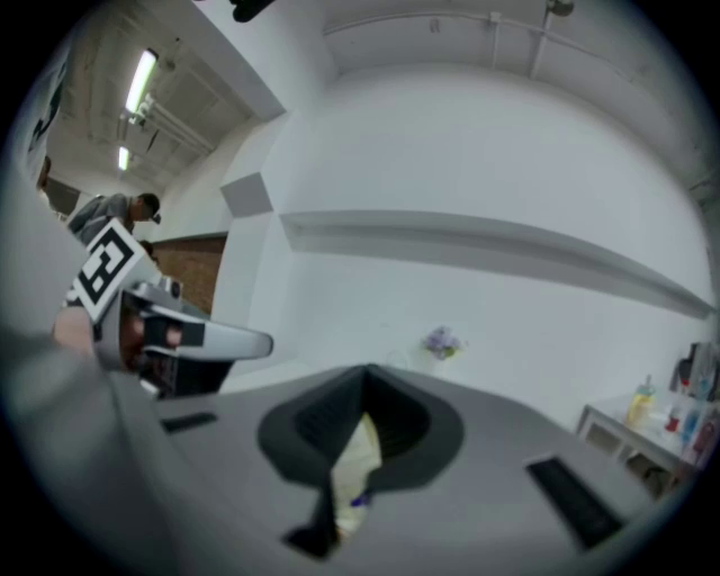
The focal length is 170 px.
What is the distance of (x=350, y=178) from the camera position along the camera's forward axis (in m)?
0.66

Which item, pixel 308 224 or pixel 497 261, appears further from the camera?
pixel 308 224

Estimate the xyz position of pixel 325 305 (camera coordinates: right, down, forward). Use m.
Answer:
(-0.171, 0.098, 0.785)

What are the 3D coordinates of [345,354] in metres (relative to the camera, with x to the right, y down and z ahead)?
(-0.072, 0.315, 0.724)

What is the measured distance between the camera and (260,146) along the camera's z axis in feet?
2.20

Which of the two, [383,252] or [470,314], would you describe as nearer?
[470,314]

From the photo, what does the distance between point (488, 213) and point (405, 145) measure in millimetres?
459

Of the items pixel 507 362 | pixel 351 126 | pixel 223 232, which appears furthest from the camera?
pixel 223 232

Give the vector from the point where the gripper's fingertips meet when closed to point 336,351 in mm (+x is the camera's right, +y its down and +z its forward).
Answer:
(-107, 252, 632)

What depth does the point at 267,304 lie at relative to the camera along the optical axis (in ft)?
2.54

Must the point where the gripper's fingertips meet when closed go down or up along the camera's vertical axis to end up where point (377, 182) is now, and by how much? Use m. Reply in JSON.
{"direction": "up", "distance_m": 0.462}

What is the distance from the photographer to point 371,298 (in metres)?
0.72

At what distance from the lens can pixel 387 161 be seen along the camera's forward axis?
0.62 meters

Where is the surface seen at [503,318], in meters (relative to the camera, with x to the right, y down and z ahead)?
(0.563, 0.137, 0.556)

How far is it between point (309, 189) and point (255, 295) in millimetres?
556

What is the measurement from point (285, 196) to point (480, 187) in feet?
2.88

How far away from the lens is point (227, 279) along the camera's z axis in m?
0.79

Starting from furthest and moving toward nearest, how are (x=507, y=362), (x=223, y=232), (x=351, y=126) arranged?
1. (x=223, y=232)
2. (x=351, y=126)
3. (x=507, y=362)

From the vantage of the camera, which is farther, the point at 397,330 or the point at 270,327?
the point at 270,327

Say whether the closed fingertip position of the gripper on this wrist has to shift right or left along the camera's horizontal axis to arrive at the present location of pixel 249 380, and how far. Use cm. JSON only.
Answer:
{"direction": "left", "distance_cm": 40.5}

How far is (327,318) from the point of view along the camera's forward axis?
773mm

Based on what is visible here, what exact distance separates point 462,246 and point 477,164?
1.130ft

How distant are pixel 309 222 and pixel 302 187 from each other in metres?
0.18

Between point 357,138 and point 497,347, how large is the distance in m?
1.14

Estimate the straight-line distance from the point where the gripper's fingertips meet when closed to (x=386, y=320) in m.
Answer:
0.60

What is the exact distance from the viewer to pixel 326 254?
0.82 meters

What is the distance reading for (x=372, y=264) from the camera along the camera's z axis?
743 millimetres
